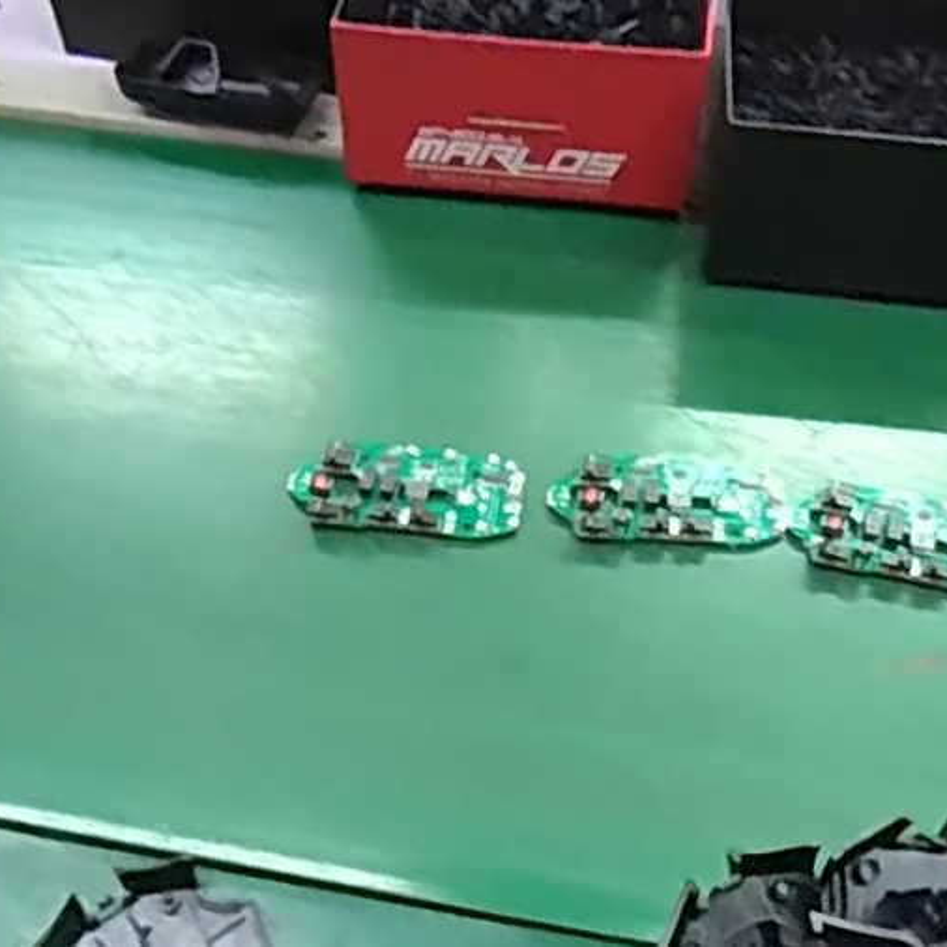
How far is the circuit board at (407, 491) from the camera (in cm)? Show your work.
Opposite edges: (287, 478), (523, 500)
True size ≈ 10.2 cm
Size in the image = √((523 - 287)² + (500 - 478)²) = 237 px
Focal length ≈ 1110 px
Depth = focal length · true size / size in the image = 1110 · 10.2 / 237 = 47.8 cm
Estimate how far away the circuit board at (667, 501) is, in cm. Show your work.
Opposite edges: (544, 496), (791, 509)
True size ≈ 10.6 cm
Size in the image = √((791 - 544)² + (509 - 496)²) = 247 px
Depth = focal length · true size / size in the image = 1110 · 10.6 / 247 = 47.6 cm
